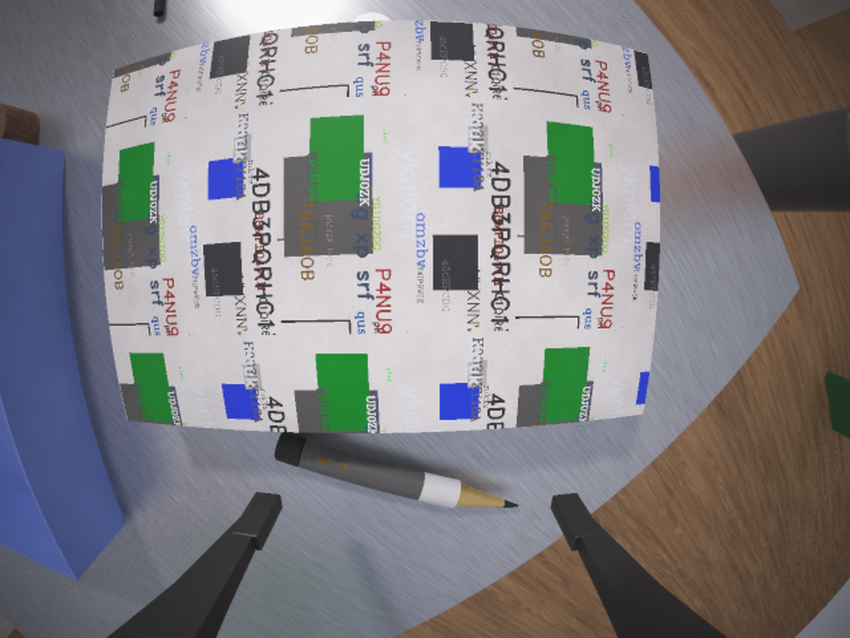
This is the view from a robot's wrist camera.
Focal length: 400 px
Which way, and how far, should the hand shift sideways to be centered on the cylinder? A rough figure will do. 24cm left
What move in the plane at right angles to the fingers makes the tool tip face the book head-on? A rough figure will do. 1cm left / 10cm up
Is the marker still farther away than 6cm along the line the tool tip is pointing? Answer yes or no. no
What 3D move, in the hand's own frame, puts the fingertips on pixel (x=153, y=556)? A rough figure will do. 19cm left / 11cm down / 5cm forward
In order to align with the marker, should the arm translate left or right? left
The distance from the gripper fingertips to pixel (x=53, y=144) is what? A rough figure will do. 28cm
